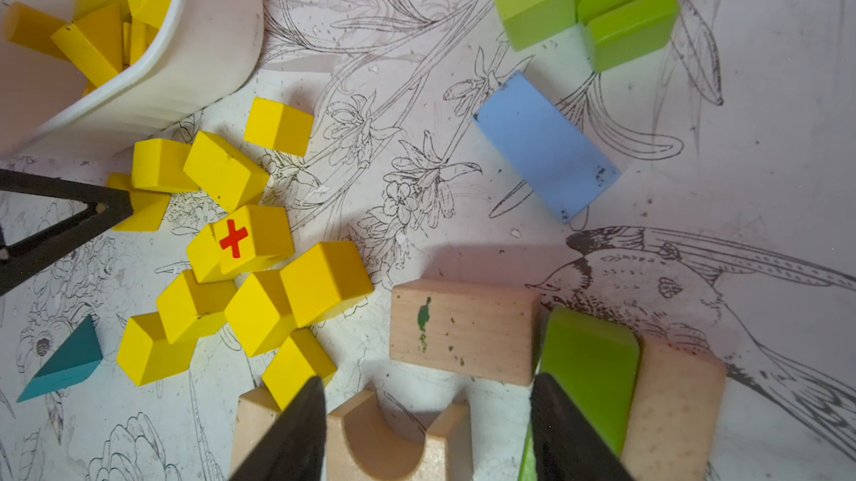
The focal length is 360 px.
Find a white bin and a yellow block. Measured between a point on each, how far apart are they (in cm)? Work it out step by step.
White bin: pixel (197, 63), depth ~ 21.3 cm
Yellow block: pixel (326, 281), depth ~ 17.4 cm
Offset across the image ~ 13.9 cm
Depth offset = 21.3 - 17.4 = 3.9 cm
Total distance = sqrt(offset across the image**2 + depth offset**2) = sqrt(13.9**2 + 3.9**2) = 14.4 cm
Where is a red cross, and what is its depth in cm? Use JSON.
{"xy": [236, 236], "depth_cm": 20.2}
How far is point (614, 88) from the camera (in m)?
0.158
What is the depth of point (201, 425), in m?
0.239
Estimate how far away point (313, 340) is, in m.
0.206
